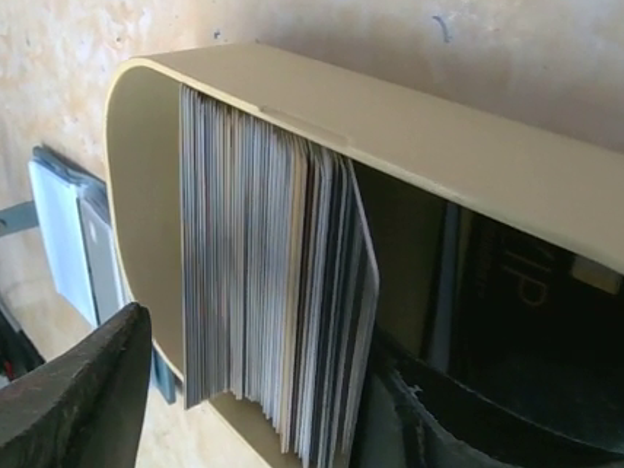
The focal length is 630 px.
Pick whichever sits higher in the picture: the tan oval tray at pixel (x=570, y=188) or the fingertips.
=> the tan oval tray at pixel (x=570, y=188)
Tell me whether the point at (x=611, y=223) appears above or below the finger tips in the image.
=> above
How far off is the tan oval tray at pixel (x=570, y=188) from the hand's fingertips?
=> 8.1 cm
